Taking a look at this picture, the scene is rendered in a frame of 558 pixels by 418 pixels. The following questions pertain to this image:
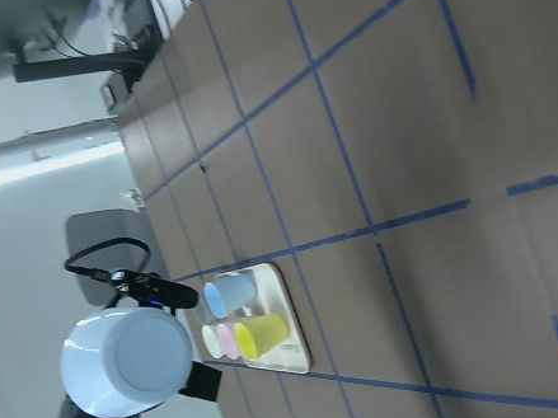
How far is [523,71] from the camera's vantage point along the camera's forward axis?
563 millimetres

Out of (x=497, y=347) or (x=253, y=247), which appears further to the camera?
(x=253, y=247)

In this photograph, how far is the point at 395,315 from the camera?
83.4 cm

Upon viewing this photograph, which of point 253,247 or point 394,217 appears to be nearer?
point 394,217

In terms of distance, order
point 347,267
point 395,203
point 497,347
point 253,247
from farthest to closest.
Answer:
point 253,247
point 347,267
point 395,203
point 497,347

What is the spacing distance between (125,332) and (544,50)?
438 millimetres

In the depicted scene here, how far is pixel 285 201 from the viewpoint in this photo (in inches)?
39.37

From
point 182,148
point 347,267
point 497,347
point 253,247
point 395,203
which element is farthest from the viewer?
point 182,148

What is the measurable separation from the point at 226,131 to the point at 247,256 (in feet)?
0.836

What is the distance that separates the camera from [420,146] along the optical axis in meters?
0.702

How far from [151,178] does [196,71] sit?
1.533 feet

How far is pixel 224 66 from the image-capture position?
1047mm

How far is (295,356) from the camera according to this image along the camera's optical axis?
3.701ft

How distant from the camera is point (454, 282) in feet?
2.352

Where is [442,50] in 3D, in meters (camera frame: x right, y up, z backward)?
(0.174, 0.169, -0.636)

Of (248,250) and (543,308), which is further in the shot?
(248,250)

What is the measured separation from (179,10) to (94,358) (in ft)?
3.044

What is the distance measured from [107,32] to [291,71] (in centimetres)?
87.9

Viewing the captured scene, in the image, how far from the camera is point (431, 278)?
75.1 centimetres

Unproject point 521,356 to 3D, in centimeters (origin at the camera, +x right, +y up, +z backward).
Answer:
(27.3, -16.6, -66.1)

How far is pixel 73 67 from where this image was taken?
1369mm

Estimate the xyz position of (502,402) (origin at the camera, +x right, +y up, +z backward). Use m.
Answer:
(0.269, -0.232, -0.705)

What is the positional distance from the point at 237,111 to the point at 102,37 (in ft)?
2.337
